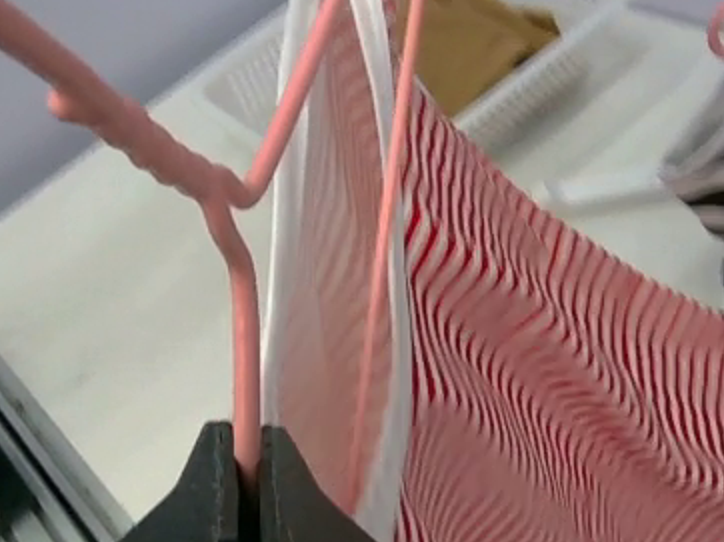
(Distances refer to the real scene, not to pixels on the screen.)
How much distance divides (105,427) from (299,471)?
1.859 feet

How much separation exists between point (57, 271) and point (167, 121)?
233 mm

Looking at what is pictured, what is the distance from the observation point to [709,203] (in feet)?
1.536

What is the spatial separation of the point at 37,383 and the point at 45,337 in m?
0.052

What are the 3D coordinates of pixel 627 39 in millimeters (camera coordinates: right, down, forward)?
(257, -226, 829)

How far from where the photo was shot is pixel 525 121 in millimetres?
731

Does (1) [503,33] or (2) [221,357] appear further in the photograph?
(1) [503,33]

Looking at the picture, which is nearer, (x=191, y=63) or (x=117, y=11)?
(x=117, y=11)

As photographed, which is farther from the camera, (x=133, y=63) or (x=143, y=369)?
(x=133, y=63)

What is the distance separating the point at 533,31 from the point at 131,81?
470 millimetres

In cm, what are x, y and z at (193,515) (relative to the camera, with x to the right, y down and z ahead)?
(-2.1, 3.0, 9.3)

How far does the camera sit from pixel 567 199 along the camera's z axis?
67.8 centimetres

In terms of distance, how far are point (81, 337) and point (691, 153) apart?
520 mm

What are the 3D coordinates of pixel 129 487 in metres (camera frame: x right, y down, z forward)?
(-0.183, 0.170, 0.588)

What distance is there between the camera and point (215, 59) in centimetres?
103.5

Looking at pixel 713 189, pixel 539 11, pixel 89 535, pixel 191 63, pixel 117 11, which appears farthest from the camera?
pixel 191 63

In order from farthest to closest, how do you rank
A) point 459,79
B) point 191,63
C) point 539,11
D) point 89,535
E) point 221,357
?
point 191,63
point 539,11
point 459,79
point 221,357
point 89,535

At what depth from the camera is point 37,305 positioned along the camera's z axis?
29.21 inches

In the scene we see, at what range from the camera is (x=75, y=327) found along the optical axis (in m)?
0.714

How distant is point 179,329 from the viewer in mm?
687

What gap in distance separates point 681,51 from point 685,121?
10.1 centimetres

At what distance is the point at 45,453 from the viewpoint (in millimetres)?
624

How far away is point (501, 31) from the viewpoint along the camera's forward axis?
74.8 cm
